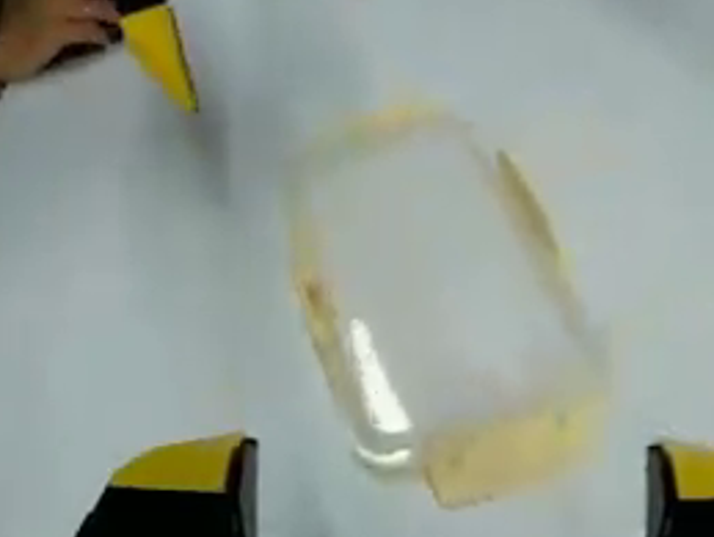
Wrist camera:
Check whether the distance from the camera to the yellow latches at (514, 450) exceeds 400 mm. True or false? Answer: false
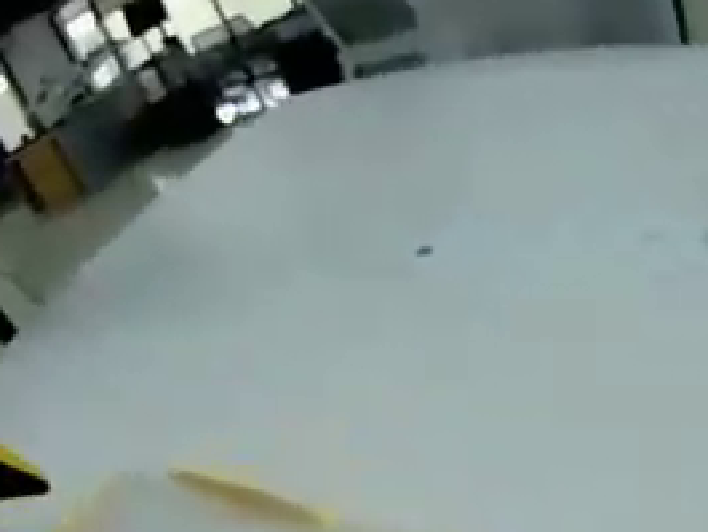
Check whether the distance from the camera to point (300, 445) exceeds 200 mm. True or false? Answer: true
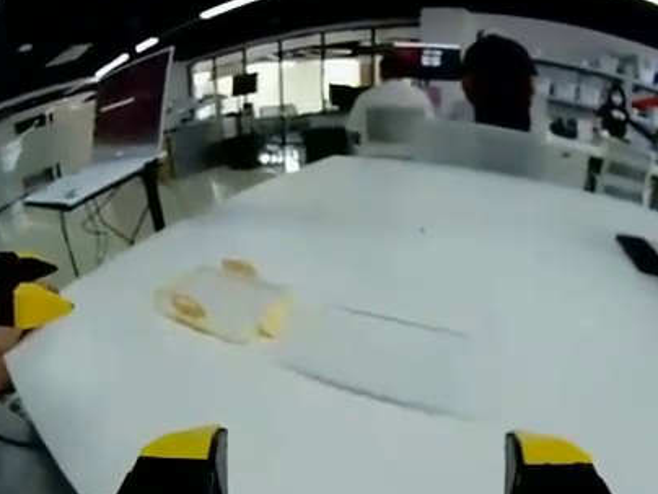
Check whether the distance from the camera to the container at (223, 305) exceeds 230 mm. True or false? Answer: true
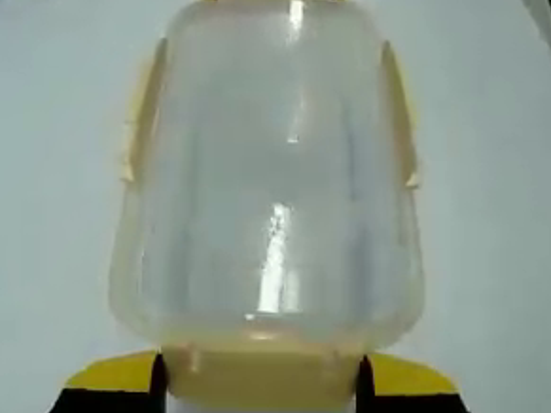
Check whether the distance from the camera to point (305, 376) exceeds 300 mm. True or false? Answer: false
